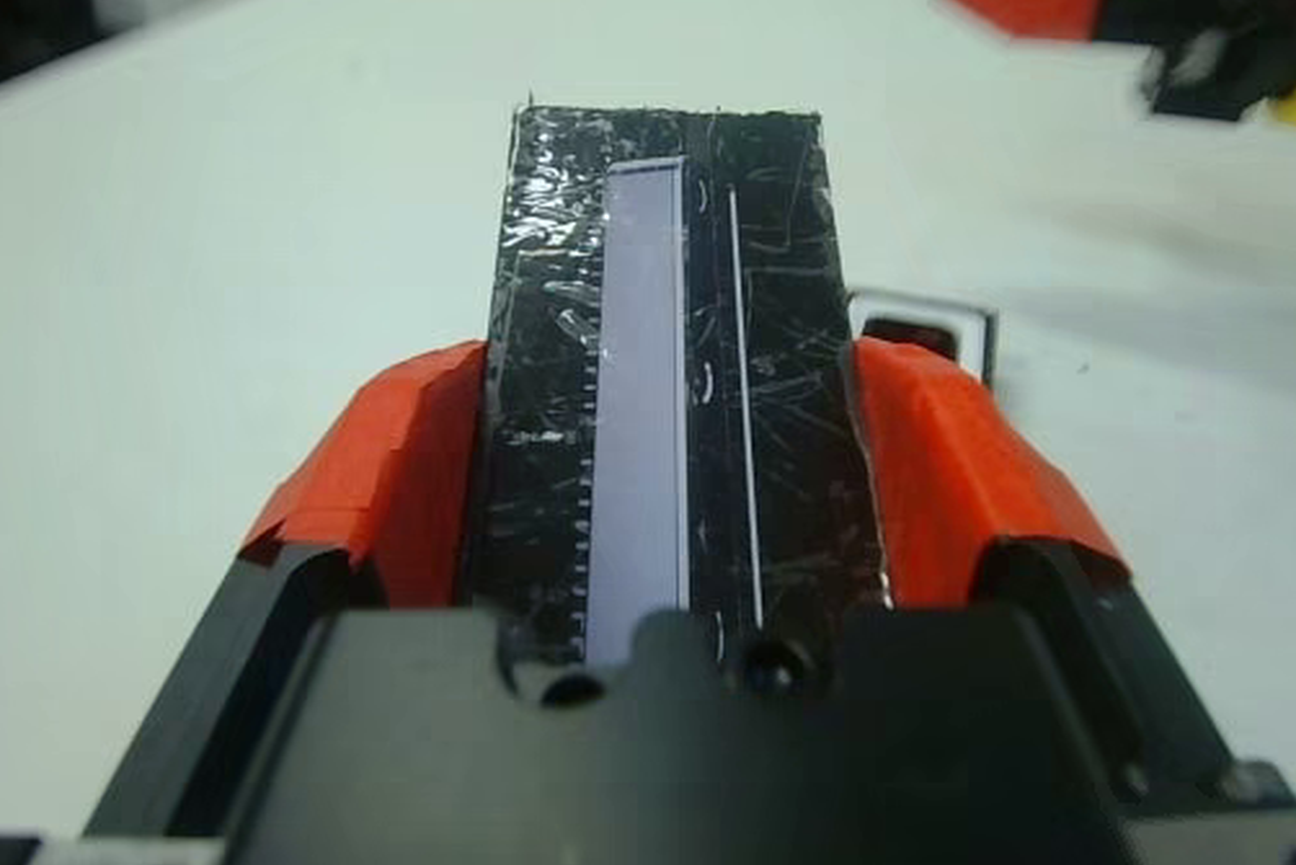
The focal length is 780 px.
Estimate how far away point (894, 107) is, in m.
0.414
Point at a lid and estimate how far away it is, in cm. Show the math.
Position in the image: (669, 386)
Opposite edges: (486, 383), (839, 391)
Apparent size = √((839 - 486)² + (391 - 383)²) = 353 px
Actual size ≈ 5.3 cm
Depth = focal length · actual size / apparent size = 780 · 5.3 / 353 = 11.7 cm
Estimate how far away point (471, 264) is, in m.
0.318
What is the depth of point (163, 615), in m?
0.201
